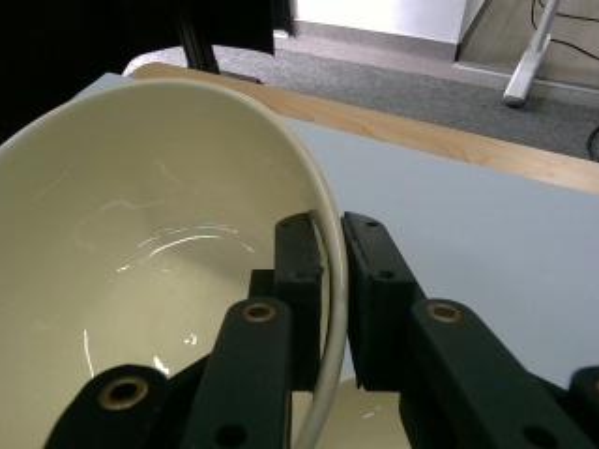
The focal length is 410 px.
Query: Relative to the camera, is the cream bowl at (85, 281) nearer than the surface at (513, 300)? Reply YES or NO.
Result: YES
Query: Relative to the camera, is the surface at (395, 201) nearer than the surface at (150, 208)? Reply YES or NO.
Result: NO
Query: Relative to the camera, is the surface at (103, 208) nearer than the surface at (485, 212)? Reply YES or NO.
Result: YES
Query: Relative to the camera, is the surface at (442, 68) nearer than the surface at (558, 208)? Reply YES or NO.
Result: NO
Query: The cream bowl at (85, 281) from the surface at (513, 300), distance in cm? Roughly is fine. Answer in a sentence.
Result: I'd say 26 cm.
